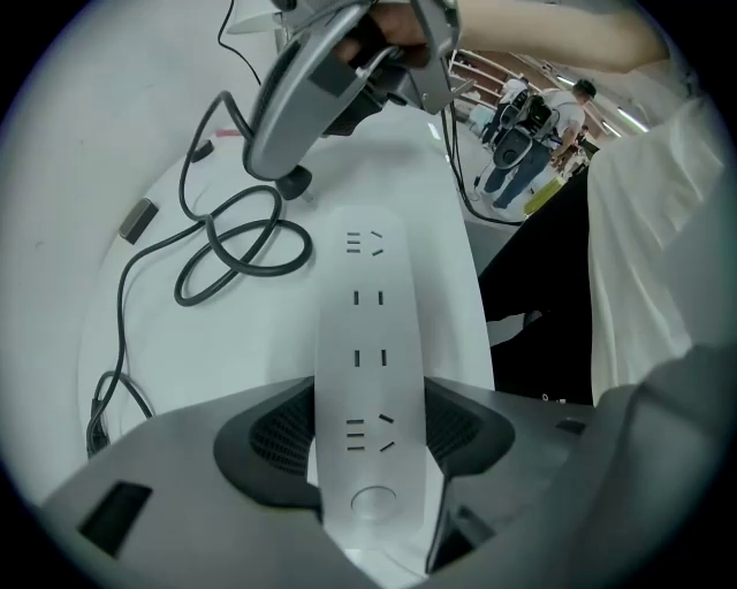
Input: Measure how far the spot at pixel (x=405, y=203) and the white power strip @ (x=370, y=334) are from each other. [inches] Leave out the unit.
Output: 5.6
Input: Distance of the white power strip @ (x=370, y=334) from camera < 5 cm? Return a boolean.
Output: false
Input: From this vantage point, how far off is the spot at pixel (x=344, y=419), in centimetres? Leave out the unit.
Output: 7.3
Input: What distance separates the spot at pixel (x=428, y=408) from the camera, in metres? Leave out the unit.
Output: 0.074
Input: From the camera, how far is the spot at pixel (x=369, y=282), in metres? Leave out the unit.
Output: 0.098
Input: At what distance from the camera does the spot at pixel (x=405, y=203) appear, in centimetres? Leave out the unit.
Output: 16.4
